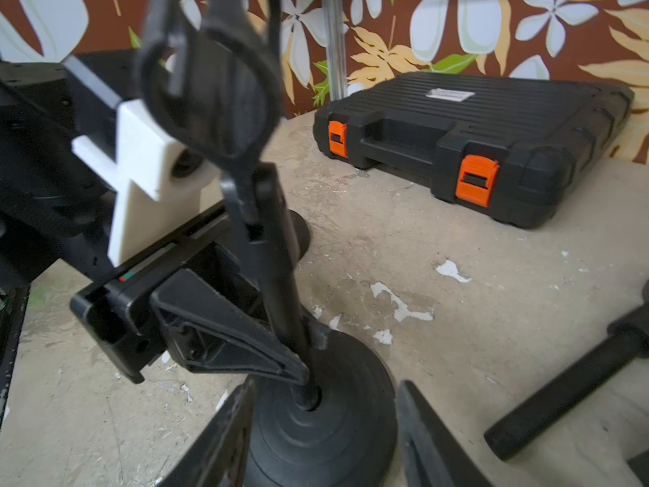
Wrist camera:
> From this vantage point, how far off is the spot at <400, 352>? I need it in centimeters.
21.7 cm.
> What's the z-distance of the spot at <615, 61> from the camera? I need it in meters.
It's 0.372 m away.
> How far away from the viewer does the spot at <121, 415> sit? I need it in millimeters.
I'd say 209 mm.
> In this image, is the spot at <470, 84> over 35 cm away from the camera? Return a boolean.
true
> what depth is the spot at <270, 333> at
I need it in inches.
Estimated at 5.2 in.
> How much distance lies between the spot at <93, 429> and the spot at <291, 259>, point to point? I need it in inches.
I get 9.0 in.
